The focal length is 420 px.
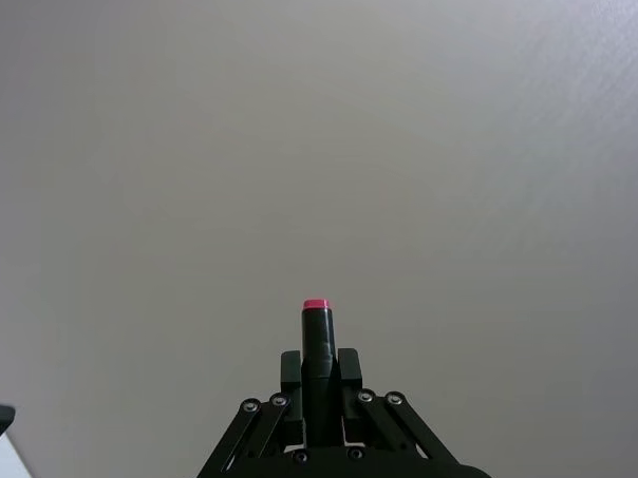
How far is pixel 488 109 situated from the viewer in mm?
324

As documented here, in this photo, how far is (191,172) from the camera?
1.251 ft

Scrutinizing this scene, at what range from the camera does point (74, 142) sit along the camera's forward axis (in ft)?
1.413

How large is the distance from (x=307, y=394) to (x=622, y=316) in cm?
23.4

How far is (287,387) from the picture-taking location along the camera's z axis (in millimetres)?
152

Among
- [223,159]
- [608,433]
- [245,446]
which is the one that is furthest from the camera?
[223,159]

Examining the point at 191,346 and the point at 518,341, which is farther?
the point at 191,346

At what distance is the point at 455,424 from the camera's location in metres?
0.281

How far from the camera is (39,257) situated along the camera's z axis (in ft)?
1.372

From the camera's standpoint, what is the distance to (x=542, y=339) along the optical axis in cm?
27.9

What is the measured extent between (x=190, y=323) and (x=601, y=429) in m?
0.304

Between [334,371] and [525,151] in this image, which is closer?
[334,371]

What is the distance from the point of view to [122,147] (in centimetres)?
41.0

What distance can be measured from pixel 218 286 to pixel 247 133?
0.454ft

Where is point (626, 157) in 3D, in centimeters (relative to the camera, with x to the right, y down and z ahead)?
(21.6, -5.7, 29.5)

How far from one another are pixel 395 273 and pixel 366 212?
0.053 m

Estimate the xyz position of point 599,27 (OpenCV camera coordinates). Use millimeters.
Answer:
(212, -160, 318)

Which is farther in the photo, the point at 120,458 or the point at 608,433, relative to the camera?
the point at 120,458

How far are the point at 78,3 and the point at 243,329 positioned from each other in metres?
0.424

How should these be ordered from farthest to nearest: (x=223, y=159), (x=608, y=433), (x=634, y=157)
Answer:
(x=223, y=159) > (x=634, y=157) > (x=608, y=433)

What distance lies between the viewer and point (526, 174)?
0.307 metres

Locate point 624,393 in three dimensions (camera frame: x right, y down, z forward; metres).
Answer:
(0.190, 0.096, 0.261)

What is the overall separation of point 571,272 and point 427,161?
0.419 ft
